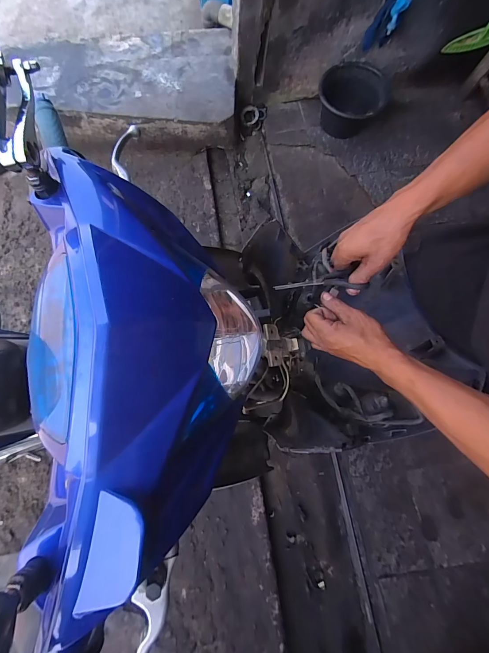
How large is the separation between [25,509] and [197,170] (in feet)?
4.970

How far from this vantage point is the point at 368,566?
116.7 centimetres

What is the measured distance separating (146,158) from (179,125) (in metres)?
0.253

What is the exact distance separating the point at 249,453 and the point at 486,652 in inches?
48.22

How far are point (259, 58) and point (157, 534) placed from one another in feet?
4.952

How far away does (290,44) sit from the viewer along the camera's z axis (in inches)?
43.02

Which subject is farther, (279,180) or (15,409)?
(279,180)

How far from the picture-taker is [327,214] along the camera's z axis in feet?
4.288

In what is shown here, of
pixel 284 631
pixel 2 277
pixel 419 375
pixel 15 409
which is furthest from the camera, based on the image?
pixel 2 277

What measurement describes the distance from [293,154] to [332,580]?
1.634m

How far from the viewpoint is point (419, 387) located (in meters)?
0.411

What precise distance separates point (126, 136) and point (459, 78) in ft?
5.510

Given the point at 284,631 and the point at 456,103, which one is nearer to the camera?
the point at 284,631

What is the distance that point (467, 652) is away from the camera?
113.3 centimetres

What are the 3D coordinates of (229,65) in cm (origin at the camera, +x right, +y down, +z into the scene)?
(-6.5, -112.6, 119.0)

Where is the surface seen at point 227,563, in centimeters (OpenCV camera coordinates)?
(-6.6, 78.5, 116.7)

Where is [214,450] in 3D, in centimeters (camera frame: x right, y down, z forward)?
(-3.0, 11.3, 31.0)

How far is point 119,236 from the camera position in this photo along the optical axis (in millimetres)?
265

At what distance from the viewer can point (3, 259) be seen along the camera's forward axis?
4.305 ft

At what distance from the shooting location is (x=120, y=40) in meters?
1.187

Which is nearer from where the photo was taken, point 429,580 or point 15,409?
point 15,409

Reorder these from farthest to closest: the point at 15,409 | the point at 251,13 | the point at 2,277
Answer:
the point at 2,277 → the point at 251,13 → the point at 15,409

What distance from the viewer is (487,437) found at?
363 mm
